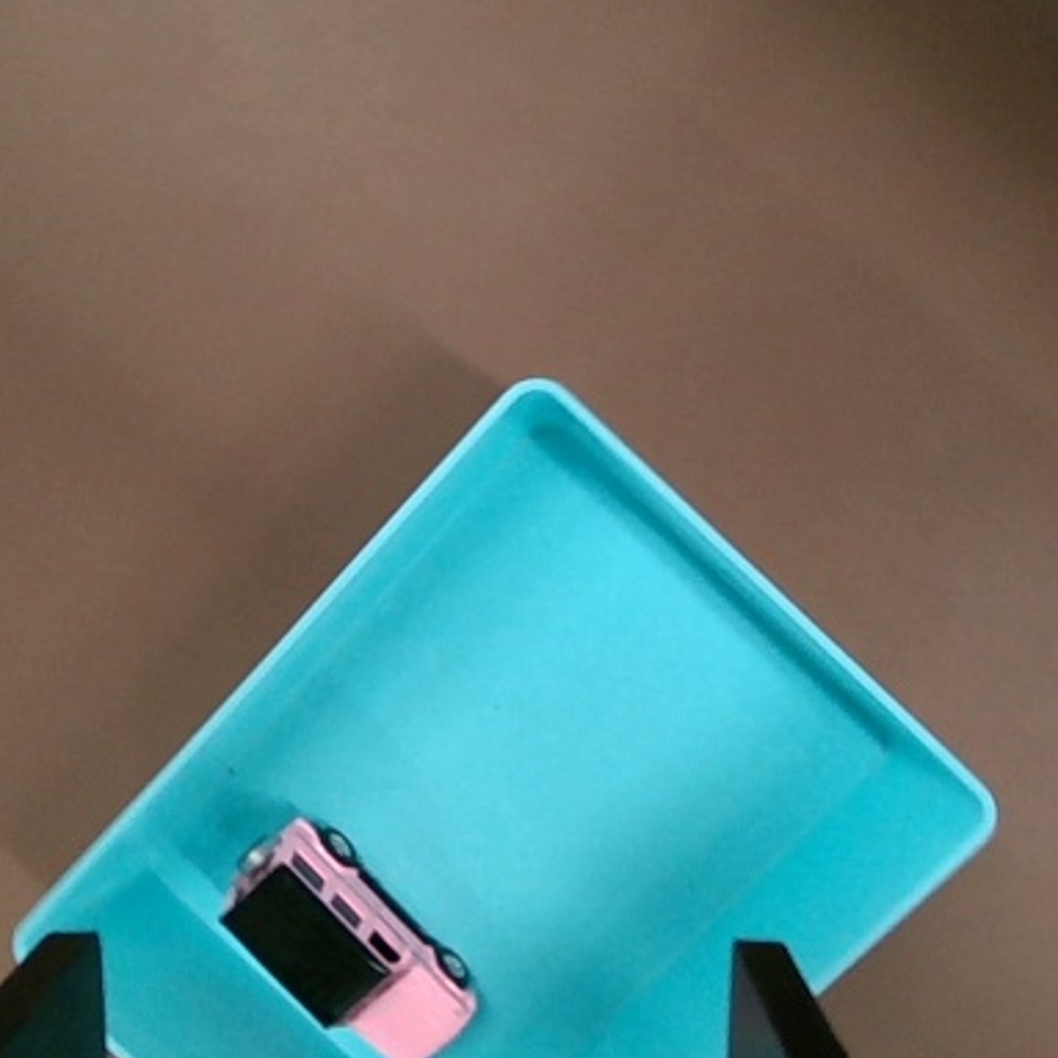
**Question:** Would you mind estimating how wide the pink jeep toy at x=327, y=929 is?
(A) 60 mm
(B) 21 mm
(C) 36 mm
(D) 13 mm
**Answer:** (A) 60 mm

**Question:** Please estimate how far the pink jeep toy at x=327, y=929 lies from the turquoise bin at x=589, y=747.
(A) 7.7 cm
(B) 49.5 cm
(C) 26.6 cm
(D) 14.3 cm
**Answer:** (D) 14.3 cm

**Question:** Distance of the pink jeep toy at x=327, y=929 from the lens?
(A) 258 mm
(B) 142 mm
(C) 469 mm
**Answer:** (C) 469 mm

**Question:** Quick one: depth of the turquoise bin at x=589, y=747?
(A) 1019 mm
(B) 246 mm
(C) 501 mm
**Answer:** (C) 501 mm

